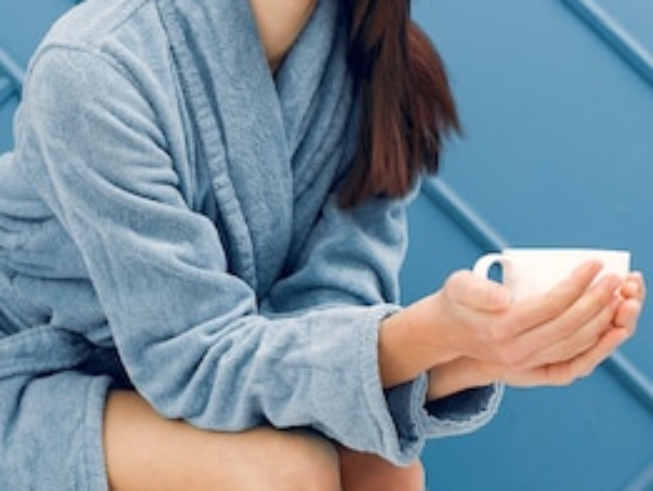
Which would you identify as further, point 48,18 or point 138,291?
point 48,18

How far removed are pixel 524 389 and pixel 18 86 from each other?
704 millimetres

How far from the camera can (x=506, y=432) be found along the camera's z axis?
2401mm

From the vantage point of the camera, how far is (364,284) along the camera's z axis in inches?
72.0

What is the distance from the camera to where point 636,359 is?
2.39 metres

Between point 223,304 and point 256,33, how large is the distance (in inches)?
10.7

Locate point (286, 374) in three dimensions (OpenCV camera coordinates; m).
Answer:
(-0.03, 0.10, 1.59)

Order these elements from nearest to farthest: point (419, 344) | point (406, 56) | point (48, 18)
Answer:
1. point (419, 344)
2. point (406, 56)
3. point (48, 18)

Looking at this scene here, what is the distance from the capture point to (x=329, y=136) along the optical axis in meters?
1.85

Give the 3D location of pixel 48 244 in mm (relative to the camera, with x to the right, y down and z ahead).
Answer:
(-246, -1, 1741)

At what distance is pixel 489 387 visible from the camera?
5.58 feet

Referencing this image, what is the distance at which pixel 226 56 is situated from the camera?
1765 millimetres

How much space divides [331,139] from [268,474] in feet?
1.27

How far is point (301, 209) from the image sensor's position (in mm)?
1842

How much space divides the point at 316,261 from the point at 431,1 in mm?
623

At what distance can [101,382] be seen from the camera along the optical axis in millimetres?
1695

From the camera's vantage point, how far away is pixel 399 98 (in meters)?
1.85

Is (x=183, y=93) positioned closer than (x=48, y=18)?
Yes

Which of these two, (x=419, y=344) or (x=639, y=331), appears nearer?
(x=419, y=344)

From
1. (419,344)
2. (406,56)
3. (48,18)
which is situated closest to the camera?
(419,344)

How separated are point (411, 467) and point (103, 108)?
416 millimetres

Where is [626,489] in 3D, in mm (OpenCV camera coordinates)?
(361, 293, 2403)

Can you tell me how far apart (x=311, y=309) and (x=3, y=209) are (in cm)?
29
